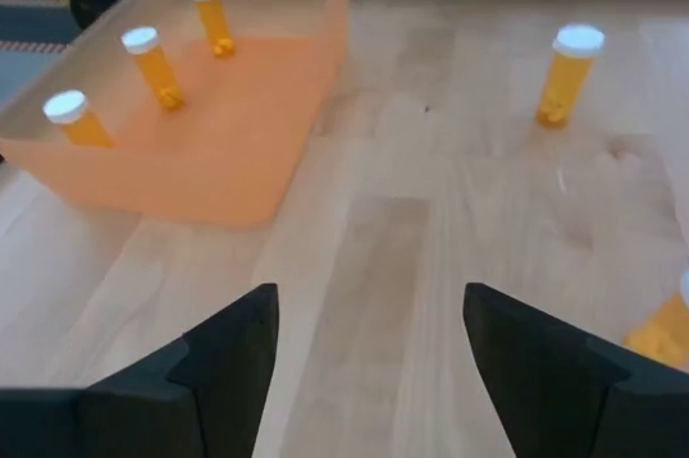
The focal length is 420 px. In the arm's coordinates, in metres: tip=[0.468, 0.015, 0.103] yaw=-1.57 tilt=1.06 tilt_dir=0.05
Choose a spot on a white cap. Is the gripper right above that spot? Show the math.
White cap: pixel (579, 40)
Spot straight below the gripper: (381, 422)
Error right in the image ≈ 0.133 m
Error up in the image ≈ 0.193 m
Image right, in the arm's axes = (cos(yaw), sin(yaw)) = (cos(-1.57), sin(-1.57)) = (0.001, -1.000)
Image up, in the arm's axes = (-sin(yaw), cos(yaw)) = (1.000, 0.001)
Move = error right × image right + error up × image up = 0.133 × (0.001, -1.000) + 0.193 × (1.000, 0.001) = (0.193, -0.133) m
Target = tip + move = (0.468, 0.015) + (0.193, -0.133) = (0.661, -0.118) m
Length of the move = √(0.193² + (-0.133)²) = 0.234 m
Lined up (within 0.02 m)? 0.234 ≥ 0.02, so no
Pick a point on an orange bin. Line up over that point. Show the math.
Orange bin: pixel (197, 165)
Spot straight below the gripper: (381, 422)
Error right in the image ≈ -0.086 m
Error up in the image ≈ 0.108 m
Image right, in the arm's axes = (cos(yaw), sin(yaw)) = (cos(-1.57), sin(-1.57)) = (0.001, -1.000)
Image up, in the arm's axes = (-sin(yaw), cos(yaw)) = (1.000, 0.001)
Move = error right × image right + error up × image up = -0.086 × (0.001, -1.000) + 0.108 × (1.000, 0.001) = (0.108, 0.086) m
Target = tip + move = (0.468, 0.015) + (0.108, 0.086) = (0.576, 0.101) m
Length of the move = √(0.108² + 0.086²) = 0.138 m
Lined up before the move (within 0.02 m)? 0.138 ≥ 0.02, so no
